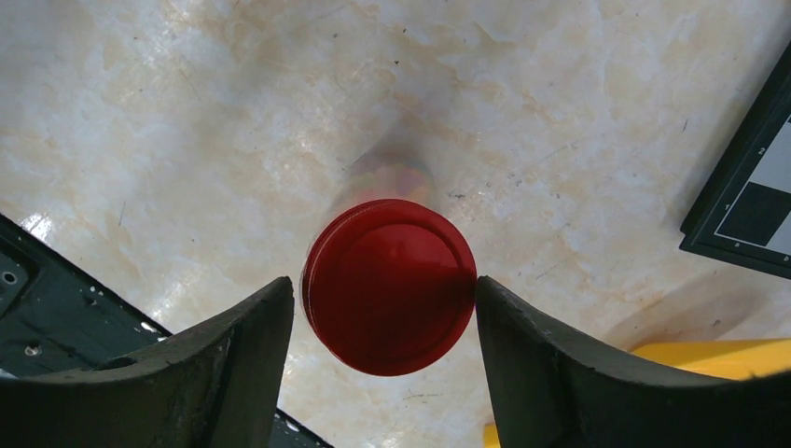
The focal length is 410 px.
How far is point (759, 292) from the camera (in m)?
0.29
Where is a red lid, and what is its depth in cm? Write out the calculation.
Pixel: (388, 275)
Endpoints: (328, 347), (452, 224)
Size in pixels = √((452 − 328)² + (347 − 224)²) = 175 px
Physical size ≈ 6.2 cm
Distance = focal length × physical size / size in pixels = 410 × 6.2 / 175 = 14.5 cm
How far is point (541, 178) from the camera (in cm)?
25.9
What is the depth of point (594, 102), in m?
0.24
